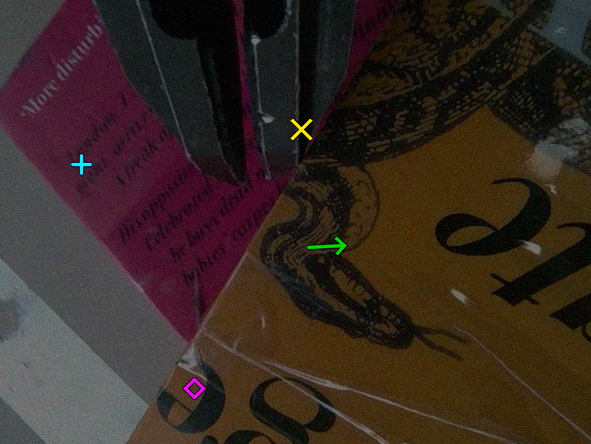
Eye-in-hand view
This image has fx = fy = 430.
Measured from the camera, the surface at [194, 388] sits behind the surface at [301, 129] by 3.4 centimetres.
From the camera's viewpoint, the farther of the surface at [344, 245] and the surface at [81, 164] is the surface at [81, 164].
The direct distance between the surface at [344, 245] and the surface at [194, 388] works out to 5.5 centimetres.
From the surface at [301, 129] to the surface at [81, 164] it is 7.8 centimetres.
